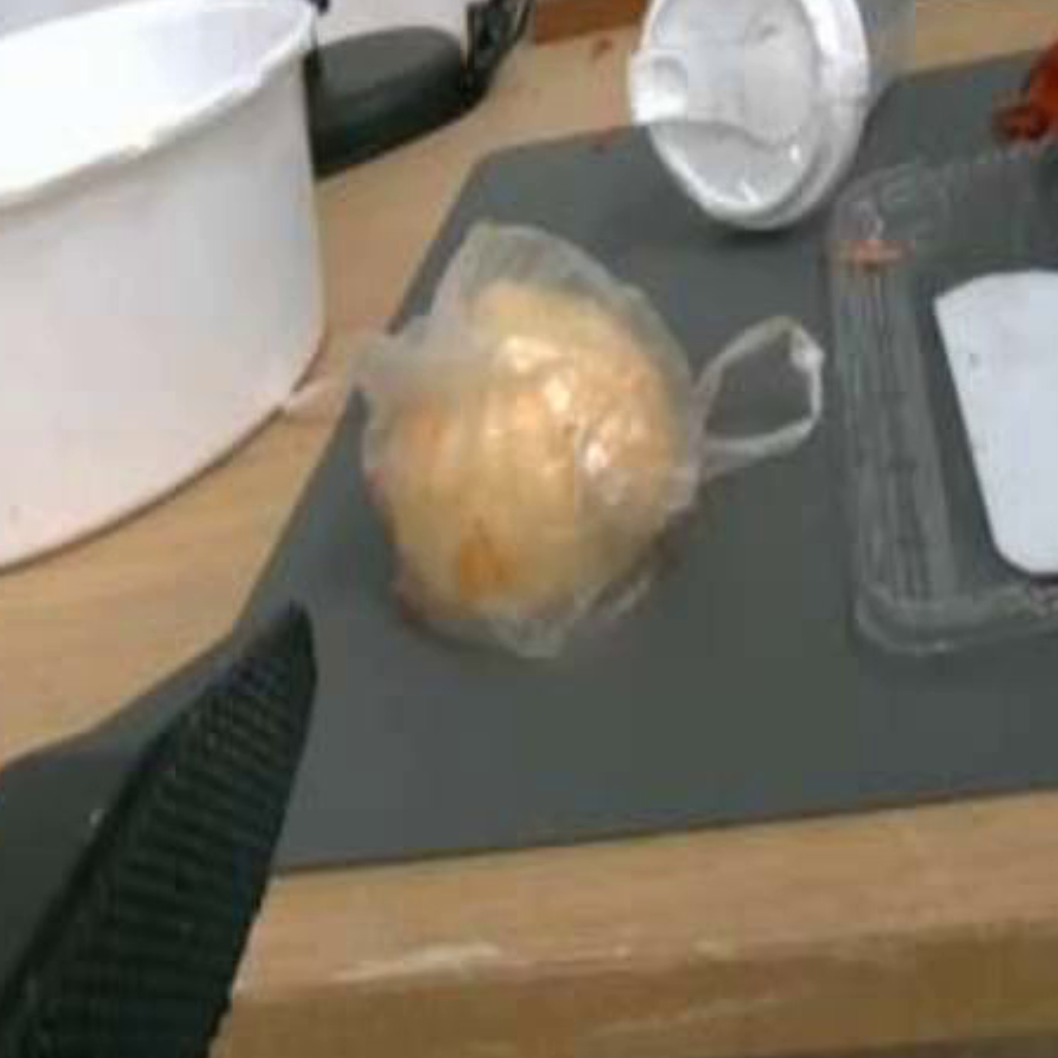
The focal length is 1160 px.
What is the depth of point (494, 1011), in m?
0.226
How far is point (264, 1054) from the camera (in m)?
0.234
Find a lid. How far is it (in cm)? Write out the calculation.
Location: (746, 79)
Endpoints: (643, 31), (867, 99)
Size in the image = sqrt((867 - 643)**2 + (99 - 31)**2) = 234 px
Actual size ~ 8.7 cm
Depth = focal length * actual size / size in the image = 1160 * 8.7 / 234 = 43.1 cm
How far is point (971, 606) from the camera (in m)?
0.255
